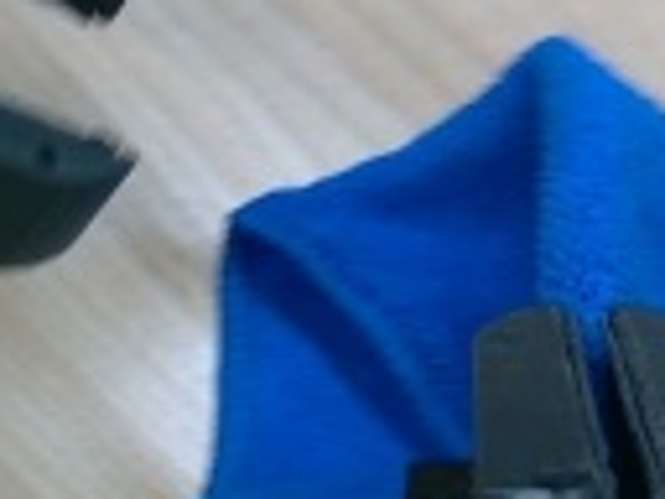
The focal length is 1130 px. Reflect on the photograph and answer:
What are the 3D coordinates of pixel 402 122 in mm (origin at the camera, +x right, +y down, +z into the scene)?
(14, -24, 218)

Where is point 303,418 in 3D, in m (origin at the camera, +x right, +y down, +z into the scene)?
(-0.004, 0.026, 0.174)

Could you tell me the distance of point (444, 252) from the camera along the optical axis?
0.181 metres

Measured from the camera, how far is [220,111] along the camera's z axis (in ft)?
0.735

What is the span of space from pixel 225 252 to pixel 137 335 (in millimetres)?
20

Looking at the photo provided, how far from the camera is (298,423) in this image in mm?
173

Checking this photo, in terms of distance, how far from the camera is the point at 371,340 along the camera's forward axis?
17.2 centimetres

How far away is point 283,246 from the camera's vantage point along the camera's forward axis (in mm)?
187

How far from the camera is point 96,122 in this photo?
22.5cm

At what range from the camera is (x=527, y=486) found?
7.3 centimetres

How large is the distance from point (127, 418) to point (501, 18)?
0.362 ft

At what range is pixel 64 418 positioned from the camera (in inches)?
7.38

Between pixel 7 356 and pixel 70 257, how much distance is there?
2.1 cm

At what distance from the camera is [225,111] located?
0.734 ft

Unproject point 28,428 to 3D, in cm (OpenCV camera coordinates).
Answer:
(-4.8, 2.9, 18.7)
